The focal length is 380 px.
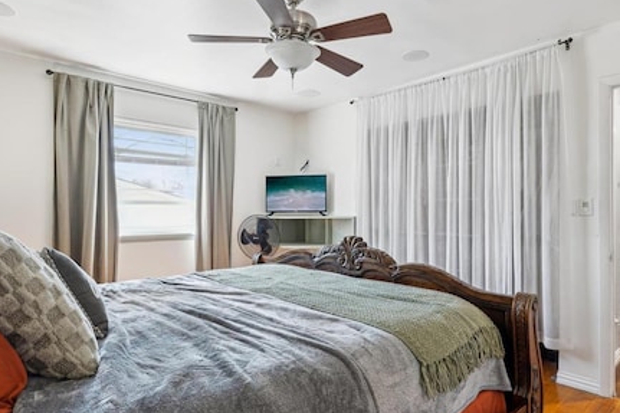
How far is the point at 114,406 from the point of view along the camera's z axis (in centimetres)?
82

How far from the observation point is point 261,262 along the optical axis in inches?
127

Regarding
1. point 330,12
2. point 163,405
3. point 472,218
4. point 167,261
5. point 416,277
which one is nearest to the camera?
point 163,405

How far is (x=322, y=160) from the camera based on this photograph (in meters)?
4.91

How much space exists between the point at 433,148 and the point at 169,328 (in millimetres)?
2927

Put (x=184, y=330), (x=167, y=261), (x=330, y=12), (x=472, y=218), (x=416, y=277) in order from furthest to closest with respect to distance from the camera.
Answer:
(x=167, y=261) > (x=472, y=218) > (x=330, y=12) > (x=416, y=277) > (x=184, y=330)

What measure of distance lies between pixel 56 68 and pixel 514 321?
398 cm

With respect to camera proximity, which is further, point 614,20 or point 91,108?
point 91,108

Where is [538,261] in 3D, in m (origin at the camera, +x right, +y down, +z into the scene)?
(1.75, 0.42, 2.88)

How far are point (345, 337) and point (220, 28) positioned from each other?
240 centimetres

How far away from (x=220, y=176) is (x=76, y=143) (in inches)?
56.2

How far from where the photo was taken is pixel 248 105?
188 inches

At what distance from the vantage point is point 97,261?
139 inches

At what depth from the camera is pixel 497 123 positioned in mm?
3134

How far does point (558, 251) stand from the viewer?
2.76 metres

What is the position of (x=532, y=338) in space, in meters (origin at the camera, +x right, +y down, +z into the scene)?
(0.92, 0.55, 1.54)

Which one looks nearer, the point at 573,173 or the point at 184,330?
the point at 184,330

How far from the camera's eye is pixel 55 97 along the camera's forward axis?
3.46 meters

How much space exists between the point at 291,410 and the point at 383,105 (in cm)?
362

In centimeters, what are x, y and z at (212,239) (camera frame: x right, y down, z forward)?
(-109, 38, 433)

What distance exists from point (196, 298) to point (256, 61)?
2302 millimetres

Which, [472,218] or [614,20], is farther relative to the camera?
[472,218]

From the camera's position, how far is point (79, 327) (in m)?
1.03
